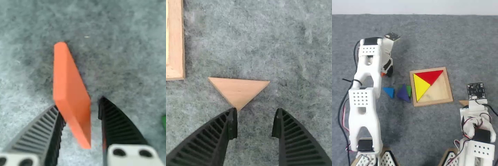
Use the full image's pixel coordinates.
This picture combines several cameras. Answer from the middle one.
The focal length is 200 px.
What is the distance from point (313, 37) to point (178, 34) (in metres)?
0.12

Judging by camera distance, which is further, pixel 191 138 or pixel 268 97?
pixel 268 97

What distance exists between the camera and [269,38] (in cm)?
17.2

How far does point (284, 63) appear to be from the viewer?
17.0 centimetres

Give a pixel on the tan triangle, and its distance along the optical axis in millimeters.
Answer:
[239,91], 150 millimeters

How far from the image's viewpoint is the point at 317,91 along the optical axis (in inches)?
6.71

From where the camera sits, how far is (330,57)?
17.8 cm

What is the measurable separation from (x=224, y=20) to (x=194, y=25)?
0.03 meters

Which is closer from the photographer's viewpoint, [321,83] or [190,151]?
[190,151]

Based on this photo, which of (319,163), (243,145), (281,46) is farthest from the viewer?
(281,46)

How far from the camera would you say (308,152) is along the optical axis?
0.312ft

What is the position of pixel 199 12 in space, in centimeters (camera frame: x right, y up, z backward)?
(-4.2, 6.0, -16.6)

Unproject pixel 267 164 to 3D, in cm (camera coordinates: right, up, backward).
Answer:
(1.4, -6.2, -15.0)

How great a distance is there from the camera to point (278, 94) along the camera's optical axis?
0.537ft

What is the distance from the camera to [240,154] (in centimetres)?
14.9

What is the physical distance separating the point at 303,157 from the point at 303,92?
0.08 metres

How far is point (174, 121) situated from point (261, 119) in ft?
0.22

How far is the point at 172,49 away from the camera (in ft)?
0.49
